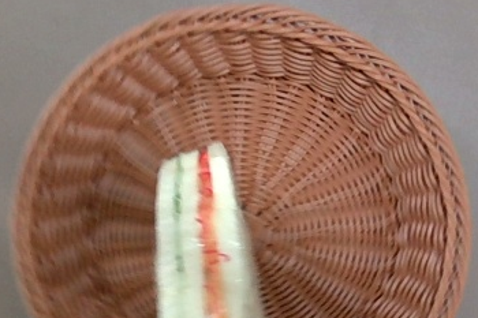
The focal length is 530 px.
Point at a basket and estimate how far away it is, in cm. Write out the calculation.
Position in the image: (347, 172)
Endpoints: (14, 228), (469, 228)
Size in pixels = 469 - 14 = 455 px
Physical size ≈ 28.8 cm
Distance from the camera = focal length · physical size / size in pixels = 530 · 28.8 / 455 = 33.5 cm
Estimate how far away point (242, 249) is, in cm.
31.0
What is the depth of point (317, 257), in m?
0.378
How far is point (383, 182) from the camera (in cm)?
37.2
